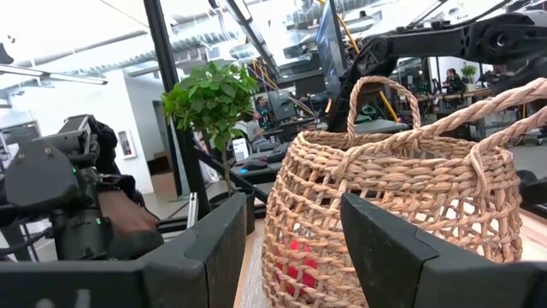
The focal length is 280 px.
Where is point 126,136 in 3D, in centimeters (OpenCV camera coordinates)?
(-287.1, -36.9, 543.4)

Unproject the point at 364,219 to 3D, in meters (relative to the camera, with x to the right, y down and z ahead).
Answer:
(0.028, 0.020, 0.084)

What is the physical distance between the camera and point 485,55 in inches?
13.30

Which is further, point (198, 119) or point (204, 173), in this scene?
point (204, 173)

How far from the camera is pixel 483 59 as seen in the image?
34.1 cm

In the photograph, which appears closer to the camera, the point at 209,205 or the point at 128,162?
the point at 209,205

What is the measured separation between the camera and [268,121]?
13.958 ft

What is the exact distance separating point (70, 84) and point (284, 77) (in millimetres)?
3960

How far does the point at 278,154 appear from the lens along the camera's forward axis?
1.296m

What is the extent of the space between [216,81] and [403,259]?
0.579m

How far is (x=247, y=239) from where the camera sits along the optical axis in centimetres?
65.3

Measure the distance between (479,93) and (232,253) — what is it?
5615 mm

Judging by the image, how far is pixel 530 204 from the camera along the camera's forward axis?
52.6cm

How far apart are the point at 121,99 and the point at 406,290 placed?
6233mm

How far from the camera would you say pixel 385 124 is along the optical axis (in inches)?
45.61

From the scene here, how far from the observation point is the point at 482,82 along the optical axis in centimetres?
453.7

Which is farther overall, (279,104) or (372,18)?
(372,18)
